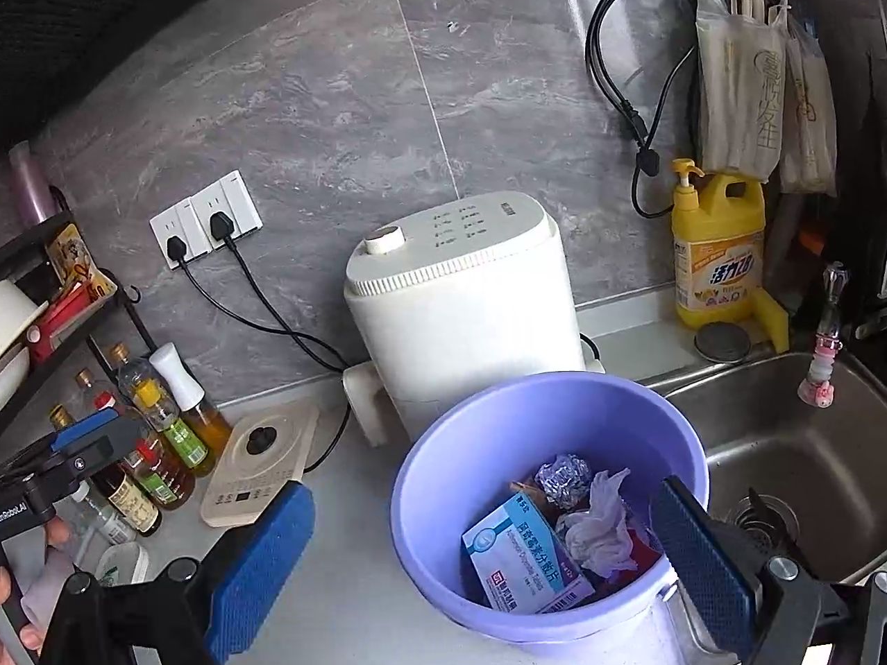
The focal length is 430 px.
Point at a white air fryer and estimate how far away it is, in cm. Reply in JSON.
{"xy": [459, 298], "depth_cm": 32.8}
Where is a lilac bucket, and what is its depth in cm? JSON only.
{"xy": [493, 439], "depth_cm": 33.4}
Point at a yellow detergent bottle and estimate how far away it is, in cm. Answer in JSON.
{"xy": [717, 229], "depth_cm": 46.7}
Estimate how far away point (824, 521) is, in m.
0.406
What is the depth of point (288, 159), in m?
0.456
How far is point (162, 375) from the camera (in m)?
0.523
